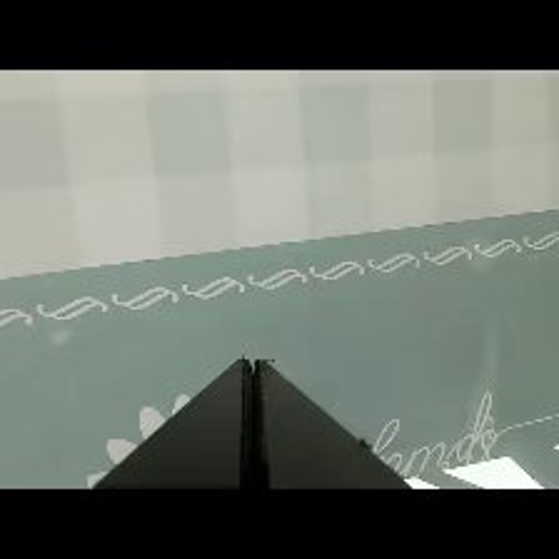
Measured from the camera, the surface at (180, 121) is 285mm away.
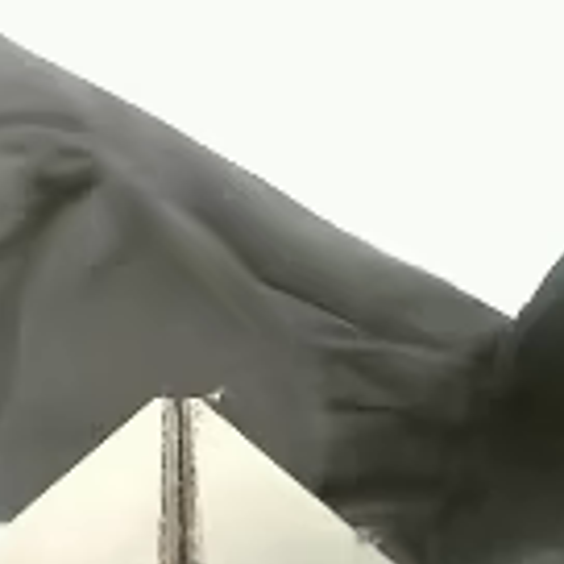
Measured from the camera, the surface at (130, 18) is 412mm away.
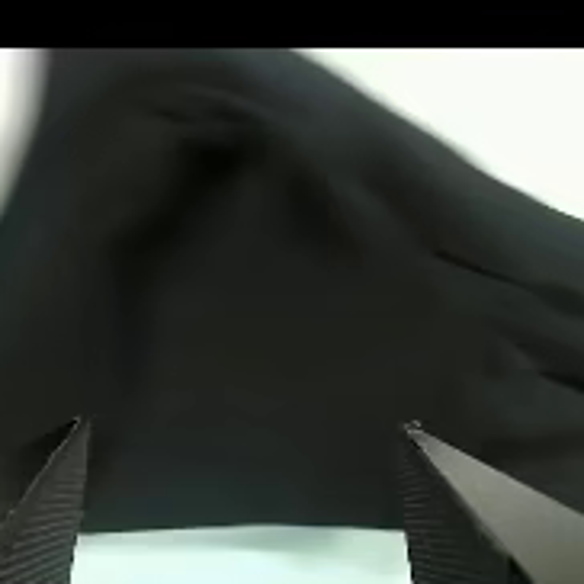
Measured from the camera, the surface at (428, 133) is 355mm away.
